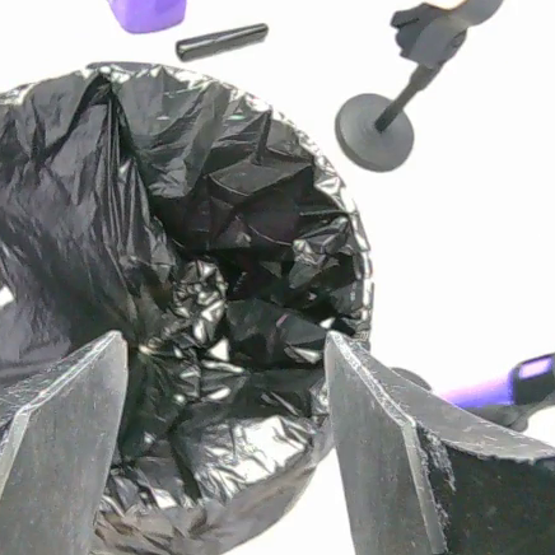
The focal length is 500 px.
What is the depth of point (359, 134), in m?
0.634
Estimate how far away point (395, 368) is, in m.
0.577
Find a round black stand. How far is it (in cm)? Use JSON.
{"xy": [378, 152], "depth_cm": 63.5}
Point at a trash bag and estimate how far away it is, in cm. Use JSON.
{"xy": [138, 200], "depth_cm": 32.2}
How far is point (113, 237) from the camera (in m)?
0.317
